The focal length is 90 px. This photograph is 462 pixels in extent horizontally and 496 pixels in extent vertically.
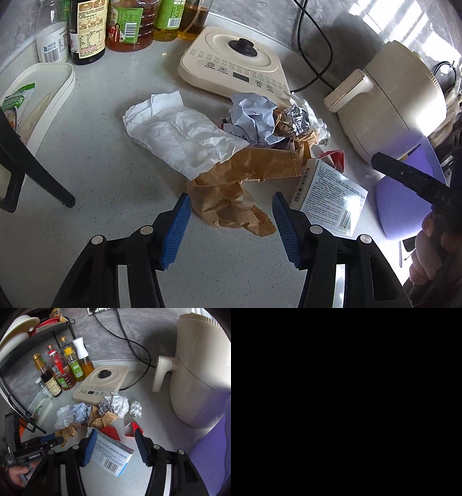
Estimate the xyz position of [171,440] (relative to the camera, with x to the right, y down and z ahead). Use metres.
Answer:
(0.135, 0.081, 0.173)

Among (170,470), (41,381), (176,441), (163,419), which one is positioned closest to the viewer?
(170,470)

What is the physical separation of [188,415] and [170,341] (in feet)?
0.872

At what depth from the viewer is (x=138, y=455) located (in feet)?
0.567

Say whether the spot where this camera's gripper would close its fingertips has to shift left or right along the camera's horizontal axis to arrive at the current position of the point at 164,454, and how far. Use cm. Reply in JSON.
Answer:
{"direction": "right", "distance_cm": 3.9}

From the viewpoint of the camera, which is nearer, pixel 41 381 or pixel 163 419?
pixel 163 419

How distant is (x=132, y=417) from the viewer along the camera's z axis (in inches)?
9.25

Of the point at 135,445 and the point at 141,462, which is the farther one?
the point at 135,445

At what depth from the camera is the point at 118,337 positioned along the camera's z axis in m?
0.266

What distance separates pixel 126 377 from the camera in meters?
0.353

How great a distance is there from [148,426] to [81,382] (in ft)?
1.214

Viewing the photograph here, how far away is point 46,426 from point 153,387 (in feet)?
1.381

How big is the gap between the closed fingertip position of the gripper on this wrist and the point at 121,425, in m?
0.101

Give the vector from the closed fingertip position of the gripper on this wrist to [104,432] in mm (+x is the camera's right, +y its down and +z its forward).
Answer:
(-25, 21, 64)

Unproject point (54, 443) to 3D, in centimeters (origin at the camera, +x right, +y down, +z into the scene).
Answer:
(-13.4, 8.0, 14.9)

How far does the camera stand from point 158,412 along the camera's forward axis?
0.228 meters

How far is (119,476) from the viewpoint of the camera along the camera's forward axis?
15.1 centimetres

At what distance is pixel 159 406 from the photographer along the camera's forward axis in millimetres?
239

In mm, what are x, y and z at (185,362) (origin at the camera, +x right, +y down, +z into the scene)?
(139, -89, 118)

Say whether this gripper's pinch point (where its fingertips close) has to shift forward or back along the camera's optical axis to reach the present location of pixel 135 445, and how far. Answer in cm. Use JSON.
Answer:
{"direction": "forward", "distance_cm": 6.0}

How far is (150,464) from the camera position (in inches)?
2.29

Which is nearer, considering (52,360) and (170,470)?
(170,470)

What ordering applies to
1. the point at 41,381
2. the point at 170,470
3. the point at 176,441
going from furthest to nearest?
the point at 41,381, the point at 176,441, the point at 170,470

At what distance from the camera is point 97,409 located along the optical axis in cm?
24.8

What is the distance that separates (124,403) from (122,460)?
14.1cm

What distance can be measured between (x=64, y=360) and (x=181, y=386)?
0.444 meters

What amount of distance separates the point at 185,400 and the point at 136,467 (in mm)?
182
